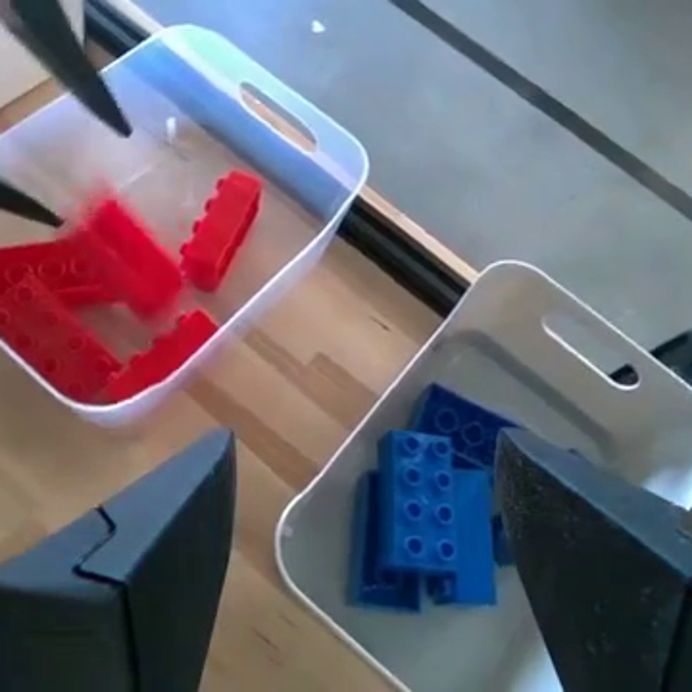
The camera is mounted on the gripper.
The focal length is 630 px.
Question: Can I get the width of the red block located at 222,227?
Answer: Around 26 millimetres.

Question: What would the red block located at 222,227 measure tip to tip?
Answer: Around 70 millimetres.

Question: Before I do anything, I need to know how wide the small blue plastic brick located at 414,454 is.
Answer: Around 35 millimetres.

Question: What's the end-to-end length of the small blue plastic brick located at 414,454?
Answer: Around 63 millimetres.

Question: i need the depth for the blue block located at 385,589
Answer: Around 297 millimetres.

Question: Give me the range from the camera to the small blue plastic brick located at 414,454.
Answer: Around 301 millimetres.

Question: Estimate depth: the red block located at 222,227.
Answer: Around 348 millimetres.

